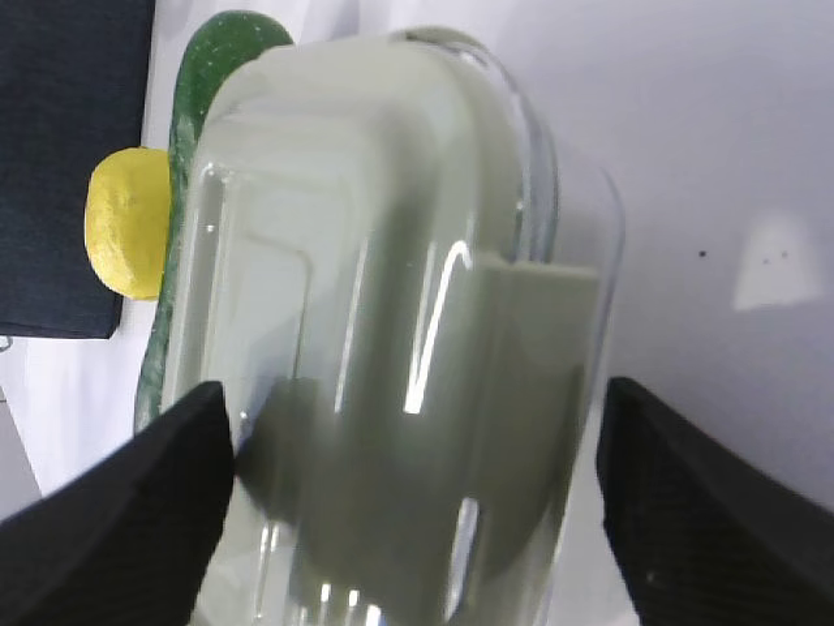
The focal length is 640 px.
fingers to the lemon forward along the tool axis: 16.5 centimeters
lateral correction for the lemon: left: 11.6 centimeters
